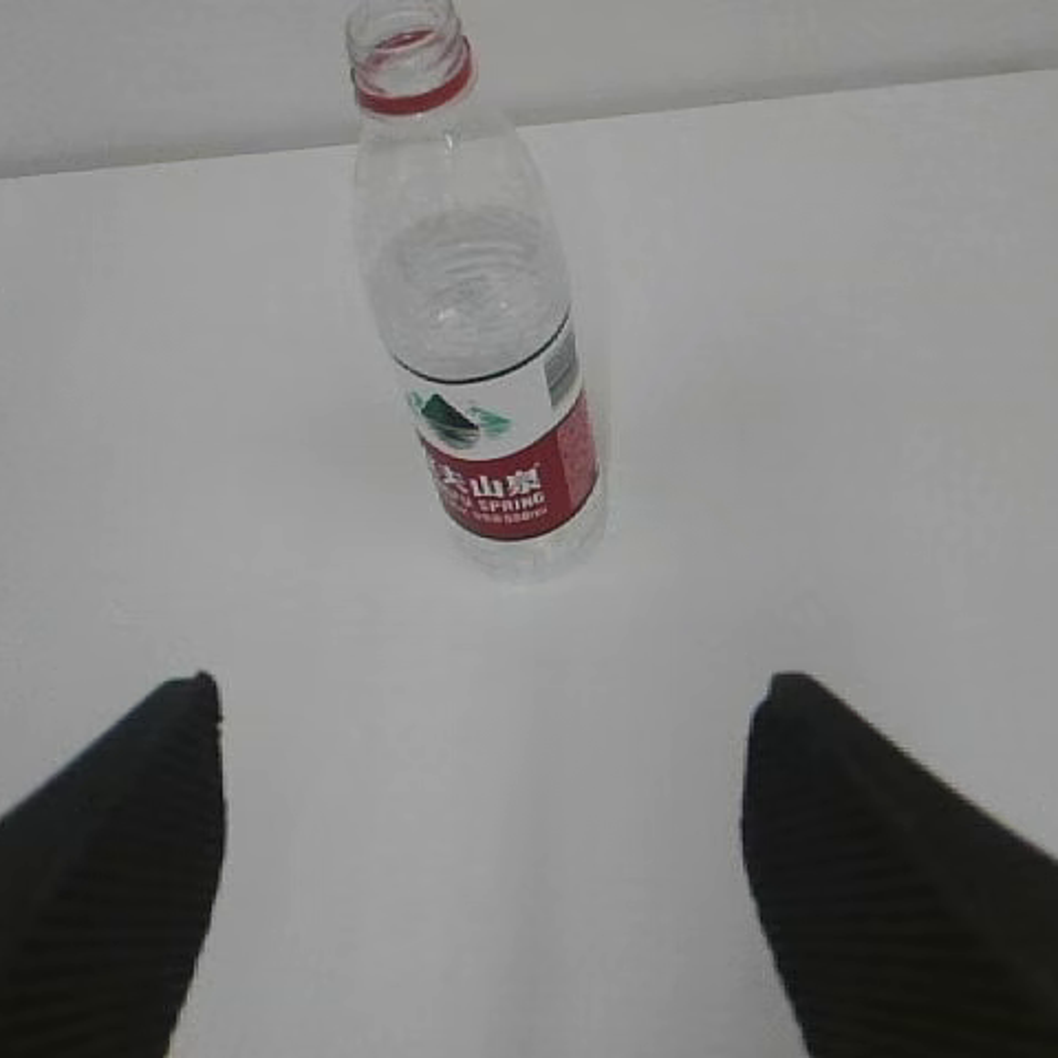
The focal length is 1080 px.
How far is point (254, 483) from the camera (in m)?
0.46
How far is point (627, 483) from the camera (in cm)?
42.3
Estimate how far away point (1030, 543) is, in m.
0.38
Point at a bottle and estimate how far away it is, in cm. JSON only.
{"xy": [452, 230], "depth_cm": 28.8}
